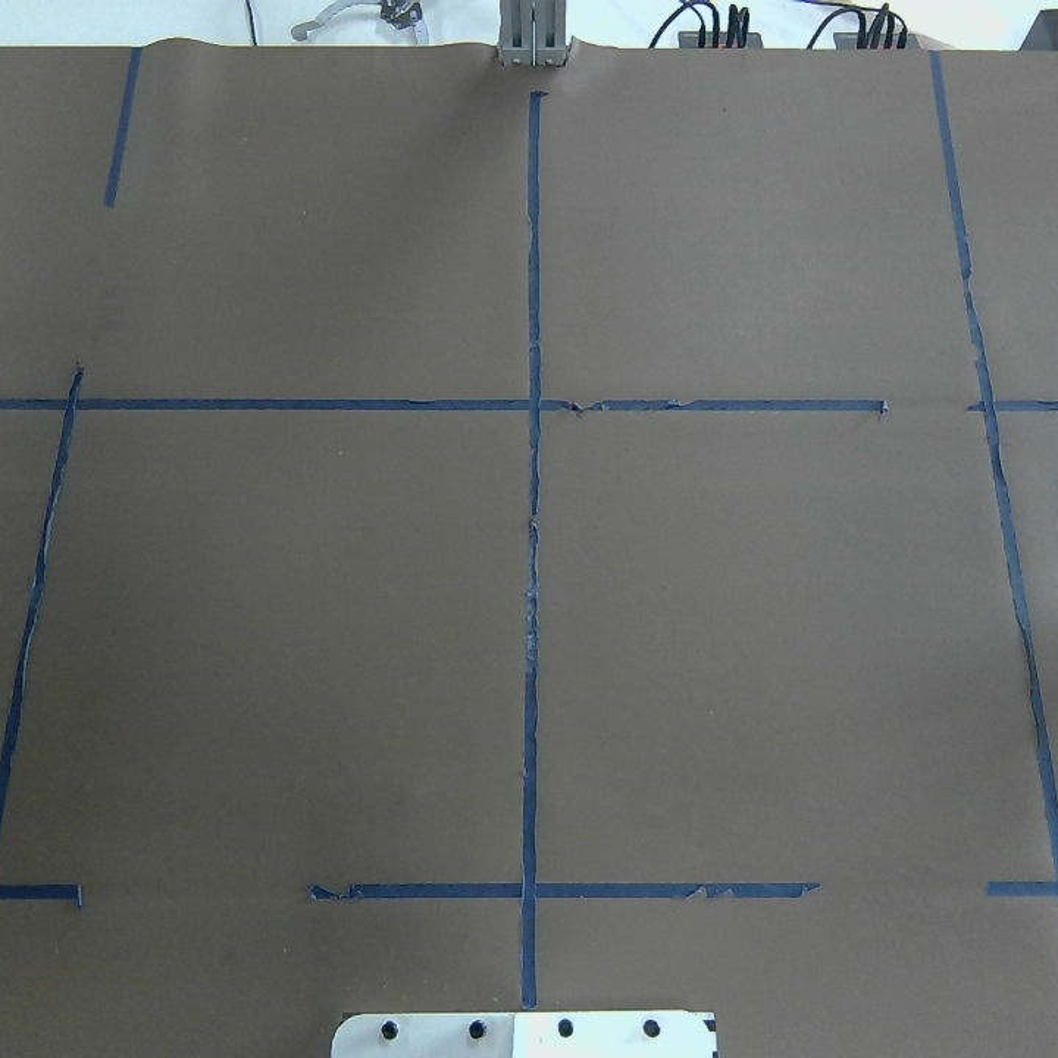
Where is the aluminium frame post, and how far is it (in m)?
(532, 31), 0.991 m
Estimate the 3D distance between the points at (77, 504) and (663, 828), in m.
0.547
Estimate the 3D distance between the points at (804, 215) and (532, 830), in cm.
61.5
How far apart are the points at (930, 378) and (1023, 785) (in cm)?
35.3
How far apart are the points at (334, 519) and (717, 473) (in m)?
0.326
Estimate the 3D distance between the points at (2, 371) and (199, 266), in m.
0.193
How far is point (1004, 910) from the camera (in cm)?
75.7
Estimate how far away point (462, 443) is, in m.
0.888
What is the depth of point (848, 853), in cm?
76.7
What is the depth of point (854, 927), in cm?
75.1
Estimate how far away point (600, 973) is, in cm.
73.8
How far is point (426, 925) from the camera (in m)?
0.745
